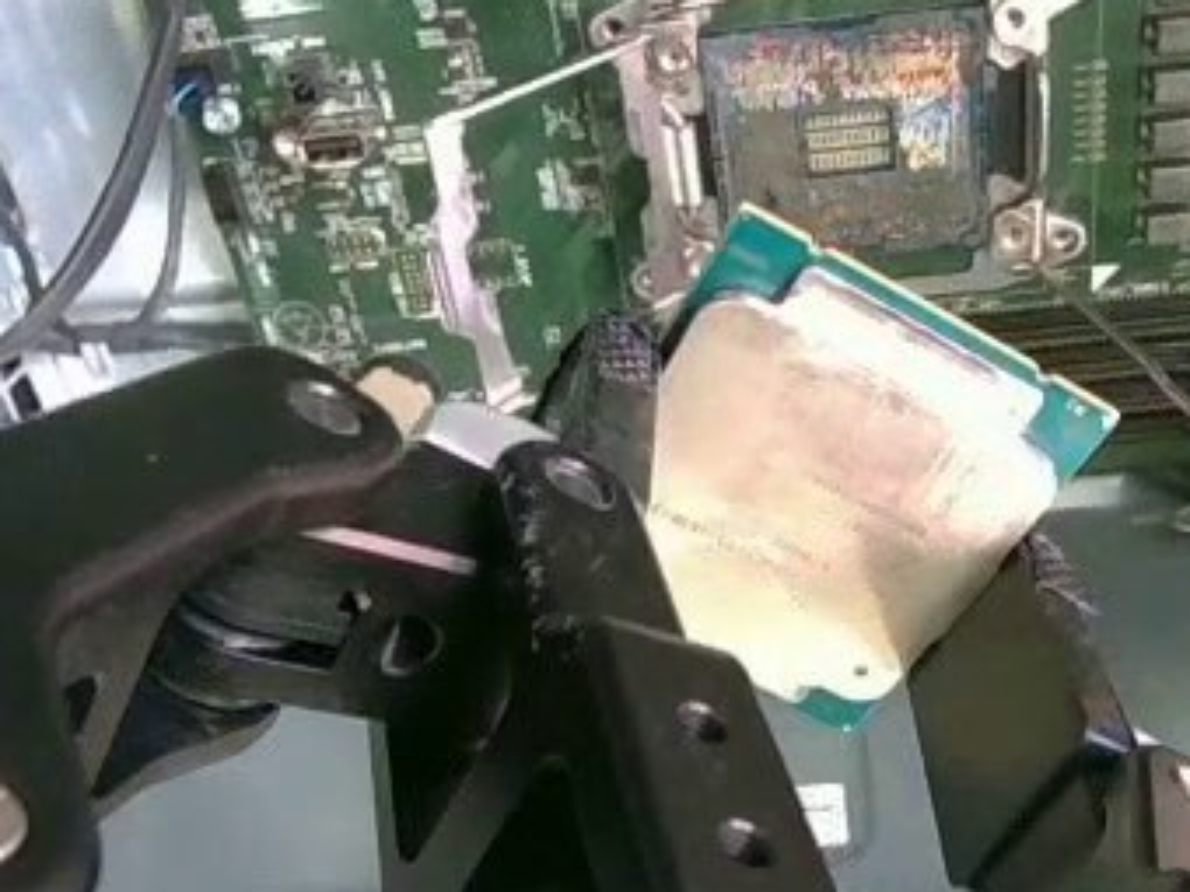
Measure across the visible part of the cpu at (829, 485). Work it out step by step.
Physical size ~ 4.1 cm
Opposite edges: (656, 385), (989, 577)
Size in pixels = sqrt((989 - 656)**2 + (577 - 385)**2) = 384 px
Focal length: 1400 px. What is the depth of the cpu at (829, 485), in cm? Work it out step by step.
Depth = focal length * physical size / size in pixels = 1400 * 4.1 / 384 = 14.9 cm
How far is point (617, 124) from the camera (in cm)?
29.9
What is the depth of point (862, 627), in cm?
15.4
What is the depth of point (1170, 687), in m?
0.289
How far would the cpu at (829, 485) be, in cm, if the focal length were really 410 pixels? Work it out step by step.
Depth = focal length * physical size / size in pixels = 410 * 4.1 / 384 = 4.4 cm
